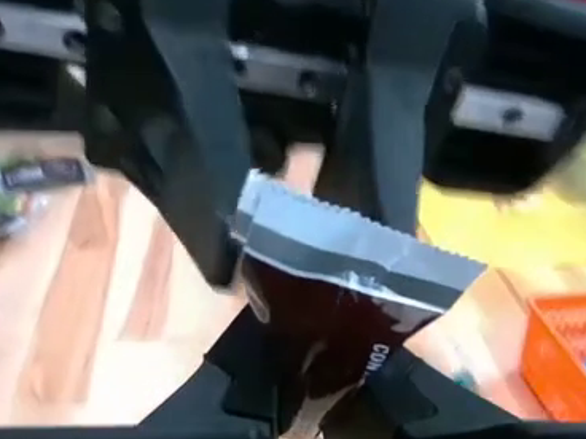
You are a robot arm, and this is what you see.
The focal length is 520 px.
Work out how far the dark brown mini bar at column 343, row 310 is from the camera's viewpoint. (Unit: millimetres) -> ~66mm.
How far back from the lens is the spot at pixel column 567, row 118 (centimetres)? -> ~15cm.
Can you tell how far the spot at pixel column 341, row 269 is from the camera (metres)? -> ~0.06m.
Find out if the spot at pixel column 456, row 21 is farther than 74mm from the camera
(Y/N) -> Y.
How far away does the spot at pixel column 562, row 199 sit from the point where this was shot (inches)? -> ~21in.
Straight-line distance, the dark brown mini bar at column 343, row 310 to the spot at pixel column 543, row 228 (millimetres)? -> ~394mm.
